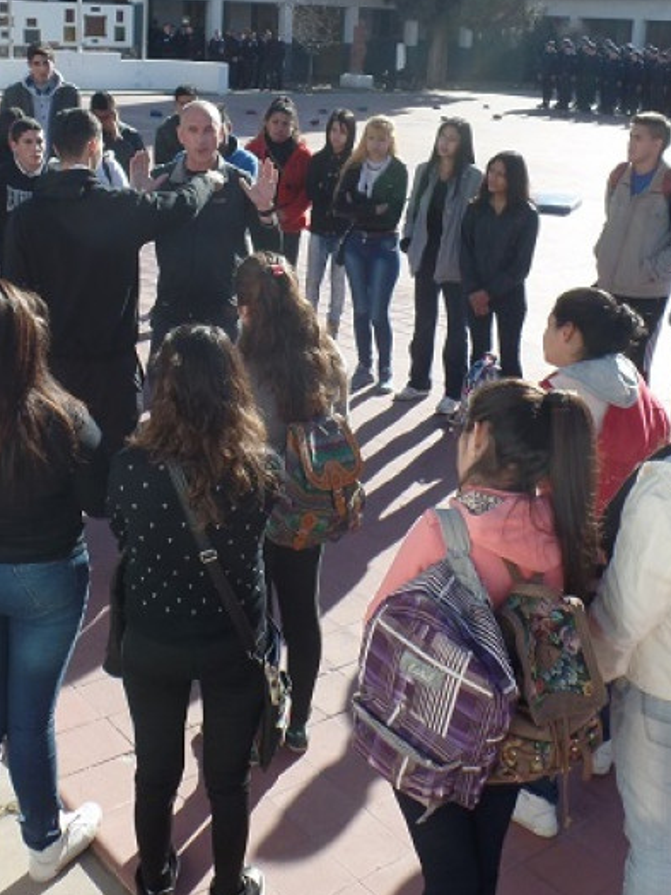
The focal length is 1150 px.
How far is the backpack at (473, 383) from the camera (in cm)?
427.3
